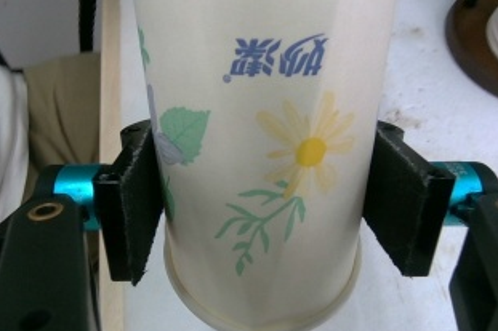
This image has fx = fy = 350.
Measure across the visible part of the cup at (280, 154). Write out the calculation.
Actual size ≈ 5.3 cm
Opposite edges: (157, 154), (370, 154)
Apparent size = 370 - 157 = 213 px
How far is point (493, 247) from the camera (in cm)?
6.0
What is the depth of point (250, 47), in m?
0.06
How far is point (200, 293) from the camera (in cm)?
9.8
